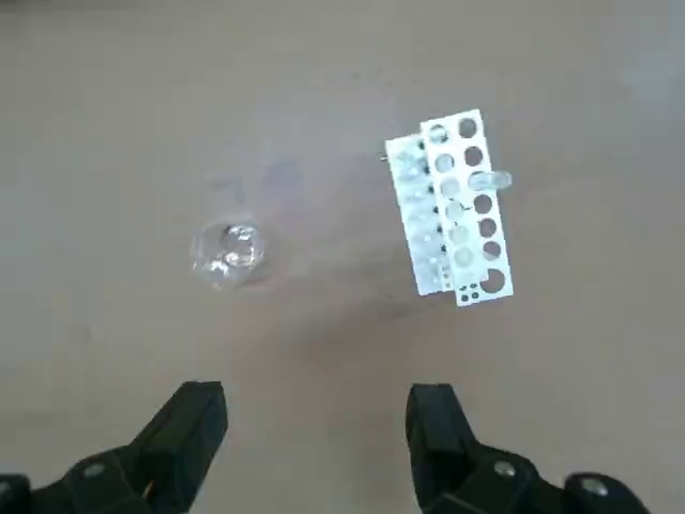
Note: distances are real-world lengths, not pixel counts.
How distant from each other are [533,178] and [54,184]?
2.145ft

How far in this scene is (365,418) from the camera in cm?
61.3

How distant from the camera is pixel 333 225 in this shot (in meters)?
0.573

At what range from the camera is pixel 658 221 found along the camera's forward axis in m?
0.592

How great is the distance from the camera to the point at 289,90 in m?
0.547

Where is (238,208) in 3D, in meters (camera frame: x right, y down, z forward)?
(-0.147, -0.072, 0.564)

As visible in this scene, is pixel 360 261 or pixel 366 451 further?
pixel 366 451

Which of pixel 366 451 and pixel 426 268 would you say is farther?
pixel 366 451

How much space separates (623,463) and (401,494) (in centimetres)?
35.1

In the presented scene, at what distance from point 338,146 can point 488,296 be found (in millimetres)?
275

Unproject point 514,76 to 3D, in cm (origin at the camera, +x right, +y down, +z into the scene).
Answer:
(22.8, -25.1, 55.7)

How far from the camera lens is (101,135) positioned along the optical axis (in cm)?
54.3

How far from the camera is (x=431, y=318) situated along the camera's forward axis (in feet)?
1.960

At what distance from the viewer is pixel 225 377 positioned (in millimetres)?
595

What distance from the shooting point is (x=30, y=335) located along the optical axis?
1.884ft

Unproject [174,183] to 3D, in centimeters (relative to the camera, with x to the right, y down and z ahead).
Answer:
(-23.0, -10.5, 55.6)

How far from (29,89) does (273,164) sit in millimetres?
327

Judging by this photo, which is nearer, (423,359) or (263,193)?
(263,193)

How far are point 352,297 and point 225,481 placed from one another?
339 mm

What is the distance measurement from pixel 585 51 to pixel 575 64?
21 millimetres

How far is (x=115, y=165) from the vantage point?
0.549 metres
